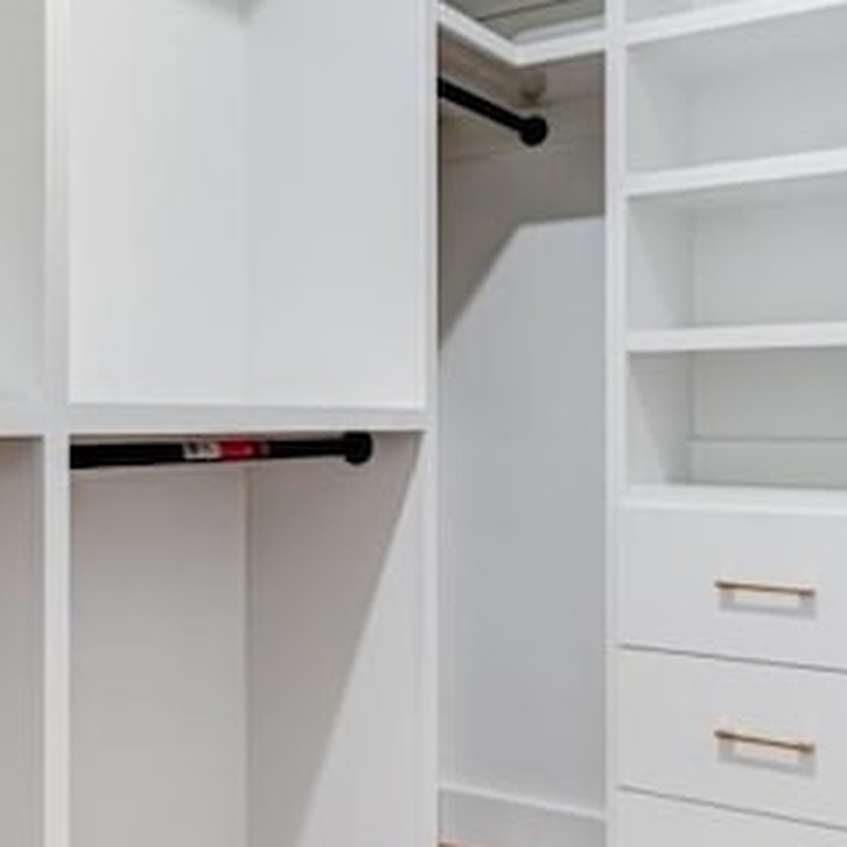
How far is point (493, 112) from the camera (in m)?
2.504
